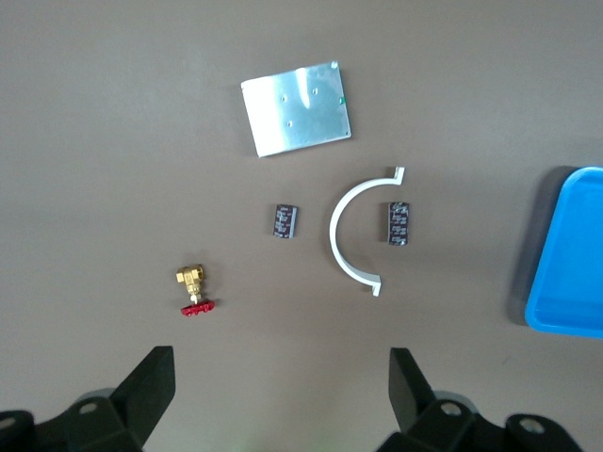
Need to know: does aligning with the white curved hook at pixel column 371, row 280 require a leftward move of the jaws?
[A] Yes
[B] No
-> B
Would a 0.8 metres advance of the TCP along its approach vector fall short of the white curved hook at pixel column 371, row 280?
[A] Yes
[B] No
-> B
After going 0.7 metres forward, am I still short of the small dark component at pixel column 285, row 212?
[A] Yes
[B] No
-> B
Do the fingers need to come up or go down in the wrist cam's view to aim at the small dark component at pixel column 285, row 212?
[A] down
[B] up
-> B
